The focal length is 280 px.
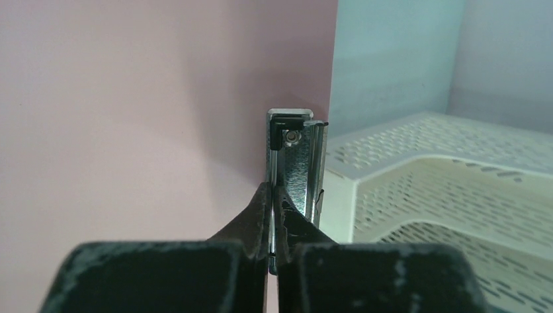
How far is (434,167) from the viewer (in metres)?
0.437

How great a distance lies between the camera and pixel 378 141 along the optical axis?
328 millimetres

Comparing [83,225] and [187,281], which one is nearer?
[187,281]

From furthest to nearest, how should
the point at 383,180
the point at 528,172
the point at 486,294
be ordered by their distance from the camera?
the point at 383,180
the point at 486,294
the point at 528,172

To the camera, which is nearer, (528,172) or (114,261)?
(114,261)

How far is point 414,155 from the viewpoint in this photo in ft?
0.931

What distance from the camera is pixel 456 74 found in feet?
1.482

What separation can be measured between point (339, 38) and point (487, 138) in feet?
0.687

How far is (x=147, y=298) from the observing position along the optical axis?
31 millimetres

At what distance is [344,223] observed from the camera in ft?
0.867

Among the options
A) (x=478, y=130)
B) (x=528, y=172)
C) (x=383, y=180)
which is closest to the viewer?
(x=528, y=172)

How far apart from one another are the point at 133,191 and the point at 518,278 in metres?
0.439

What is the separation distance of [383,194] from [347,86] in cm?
19.1

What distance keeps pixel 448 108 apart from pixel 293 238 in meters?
0.496

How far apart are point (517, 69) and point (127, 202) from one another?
1.637 feet

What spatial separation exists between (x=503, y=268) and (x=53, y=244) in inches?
18.34

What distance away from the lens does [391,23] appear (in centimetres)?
33.5

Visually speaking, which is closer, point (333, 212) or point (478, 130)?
point (333, 212)

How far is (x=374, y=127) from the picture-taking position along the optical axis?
1.224 feet

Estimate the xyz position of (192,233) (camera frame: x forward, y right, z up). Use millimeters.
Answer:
(157, -47, -43)

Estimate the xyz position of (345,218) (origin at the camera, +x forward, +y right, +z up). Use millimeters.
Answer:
(261, 64, -57)

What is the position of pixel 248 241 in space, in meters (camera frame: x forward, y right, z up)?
(0.078, -0.008, -0.023)

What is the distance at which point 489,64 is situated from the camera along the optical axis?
1.360 feet
